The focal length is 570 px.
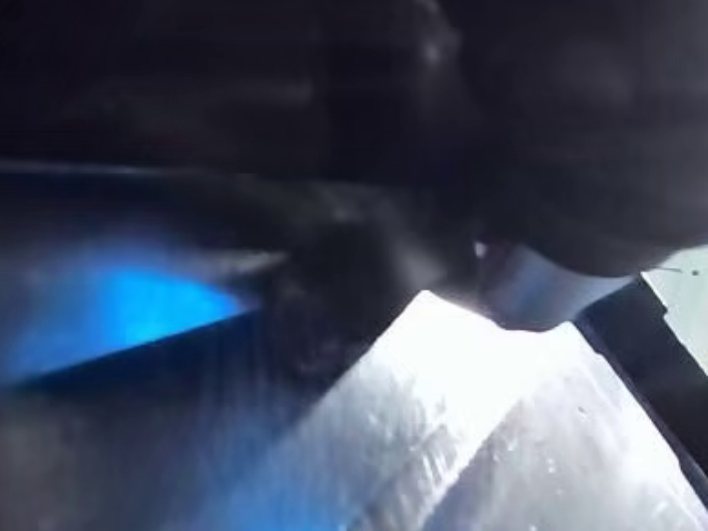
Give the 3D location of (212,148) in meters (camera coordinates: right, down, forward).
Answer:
(-0.015, -0.013, 0.061)

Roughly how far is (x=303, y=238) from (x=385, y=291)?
0.014m

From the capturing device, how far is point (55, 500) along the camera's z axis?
43 millimetres

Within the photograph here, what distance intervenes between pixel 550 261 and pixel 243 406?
4.4 cm

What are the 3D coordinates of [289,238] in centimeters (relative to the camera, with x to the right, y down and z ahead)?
(-0.8, -0.3, 6.6)

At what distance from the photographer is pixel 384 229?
0.073 m

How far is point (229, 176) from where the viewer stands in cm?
6.2

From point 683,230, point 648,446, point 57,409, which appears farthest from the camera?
point 648,446

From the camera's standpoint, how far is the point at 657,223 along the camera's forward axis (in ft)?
0.221

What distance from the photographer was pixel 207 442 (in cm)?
5.4

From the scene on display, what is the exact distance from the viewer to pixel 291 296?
66 millimetres

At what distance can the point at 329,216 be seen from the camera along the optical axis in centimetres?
6.9

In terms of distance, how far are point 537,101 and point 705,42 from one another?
0.014m

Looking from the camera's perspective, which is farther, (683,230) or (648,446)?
(648,446)

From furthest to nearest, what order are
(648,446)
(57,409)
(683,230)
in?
(648,446) > (683,230) > (57,409)

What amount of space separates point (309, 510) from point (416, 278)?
0.033m

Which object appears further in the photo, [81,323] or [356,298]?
[356,298]

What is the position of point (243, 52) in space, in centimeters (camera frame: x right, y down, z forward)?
(-1.2, -2.2, 6.0)

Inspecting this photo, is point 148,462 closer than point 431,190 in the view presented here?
Yes

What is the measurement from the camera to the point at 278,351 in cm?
6.4

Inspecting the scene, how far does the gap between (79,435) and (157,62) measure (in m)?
0.037

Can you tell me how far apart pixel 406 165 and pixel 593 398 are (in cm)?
6.9

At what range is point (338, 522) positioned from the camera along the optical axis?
0.062 meters
